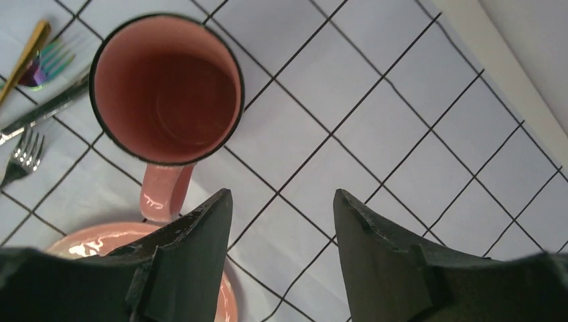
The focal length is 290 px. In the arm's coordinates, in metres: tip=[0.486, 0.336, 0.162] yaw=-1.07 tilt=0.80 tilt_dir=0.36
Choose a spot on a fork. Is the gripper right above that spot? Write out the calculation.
Fork: pixel (24, 160)
Going straight down, the gripper lands at: (263, 162)
Gap right in the image ≈ -0.218 m
Gap up in the image ≈ 0.004 m
Image right, in the arm's axes = (cos(yaw), sin(yaw)) = (cos(-1.07), sin(-1.07)) = (0.480, -0.877)
Image up, in the arm's axes = (-sin(yaw), cos(yaw)) = (0.877, 0.480)
Move = gap right × image right + gap up × image up = -0.218 × (0.480, -0.877) + 0.004 × (0.877, 0.480) = (-0.101, 0.193) m
Goal = tip + move = (0.486, 0.336) + (-0.101, 0.193) = (0.385, 0.529) m
Length of the move = √((-0.101)² + 0.193²) = 0.218 m
Lined up (within 0.02 m)? 0.218 ≥ 0.02, so no
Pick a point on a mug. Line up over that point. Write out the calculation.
Mug: pixel (166, 86)
Going straight down, the gripper lands at: (263, 162)
Gap right in the image ≈ -0.090 m
Gap up in the image ≈ 0.072 m
Image right, in the arm's axes = (cos(yaw), sin(yaw)) = (cos(-1.07), sin(-1.07)) = (0.480, -0.877)
Image up, in the arm's axes = (-sin(yaw), cos(yaw)) = (0.877, 0.480)
Move = gap right × image right + gap up × image up = -0.090 × (0.480, -0.877) + 0.072 × (0.877, 0.480) = (0.020, 0.113) m
Goal = tip + move = (0.486, 0.336) + (0.020, 0.113) = (0.506, 0.449) m
Length of the move = √(0.020² + 0.113²) = 0.115 m
Lined up before moving (within 0.02 m)? 0.115 ≥ 0.02, so no
